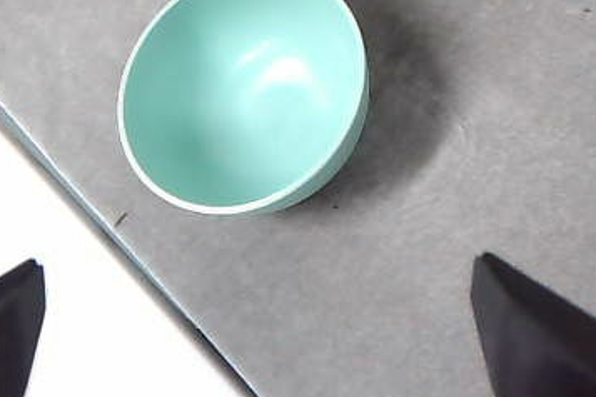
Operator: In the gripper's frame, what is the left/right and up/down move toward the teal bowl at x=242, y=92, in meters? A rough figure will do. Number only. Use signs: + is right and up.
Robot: -0.01, -0.07
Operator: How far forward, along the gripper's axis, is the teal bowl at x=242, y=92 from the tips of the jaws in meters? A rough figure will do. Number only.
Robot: 0.26
